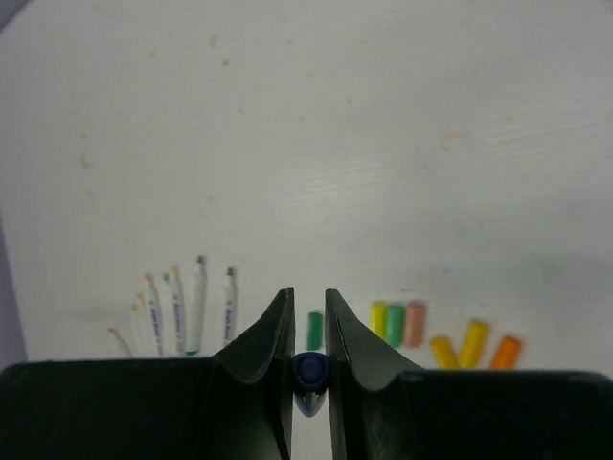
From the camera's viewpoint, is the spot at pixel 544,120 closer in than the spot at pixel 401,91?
Yes
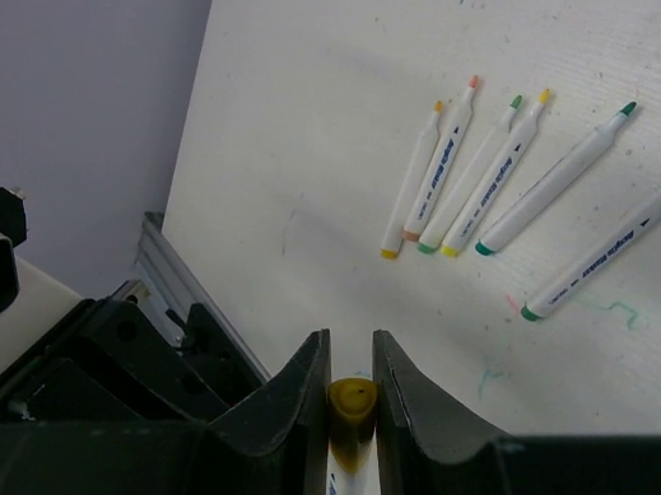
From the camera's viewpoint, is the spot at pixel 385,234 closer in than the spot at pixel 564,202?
No
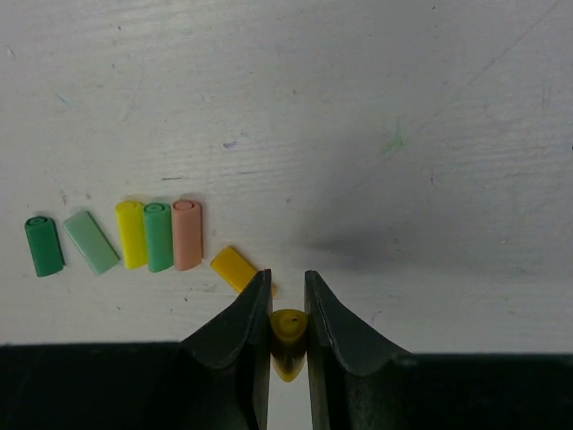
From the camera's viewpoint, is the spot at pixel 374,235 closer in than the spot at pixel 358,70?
No
